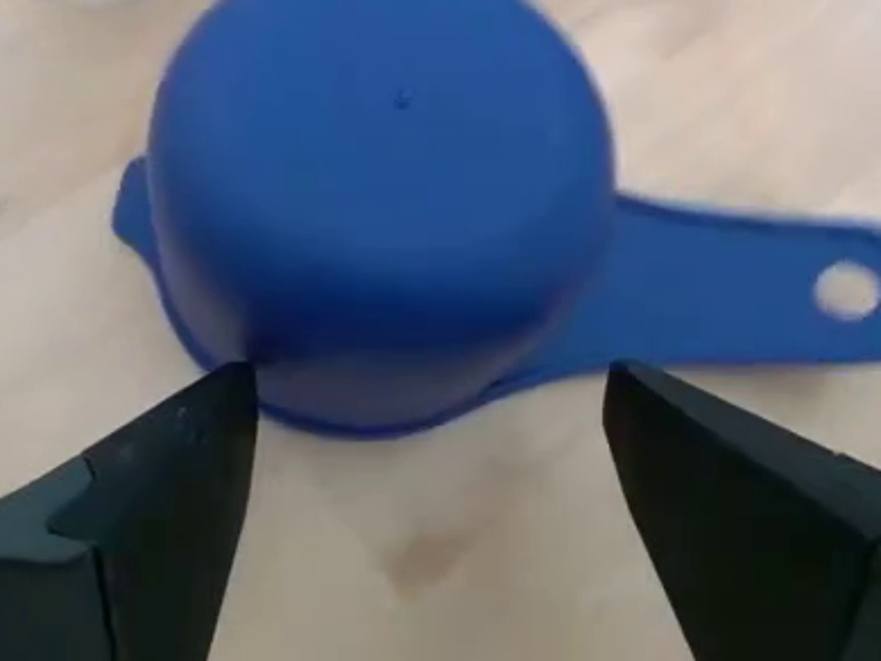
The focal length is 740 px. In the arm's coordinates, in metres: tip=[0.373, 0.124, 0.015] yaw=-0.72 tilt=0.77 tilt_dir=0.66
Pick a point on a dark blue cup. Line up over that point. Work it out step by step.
Dark blue cup: at (392, 159)
Spot straight below the gripper: (423, 412)
Offset right in the picture ≈ -0.010 m
Offset up in the picture ≈ 0.027 m
Picture right, in the arm's axes = (cos(yaw), sin(yaw)) = (cos(-0.72), sin(-0.72)) = (0.752, -0.659)
Picture up, in the arm's axes = (-sin(yaw), cos(yaw)) = (0.659, 0.752)
Move = offset right × picture right + offset up × picture up = -0.010 × (0.752, -0.659) + 0.027 × (0.659, 0.752) = (0.010, 0.027) m
New position = tip + move = (0.373, 0.124) + (0.010, 0.027) = (0.383, 0.151) m
Distance to move = √(0.010² + 0.027²) = 0.029 m
Lined up to begin with (within 0.02 m)? 0.029 ≥ 0.02, so no
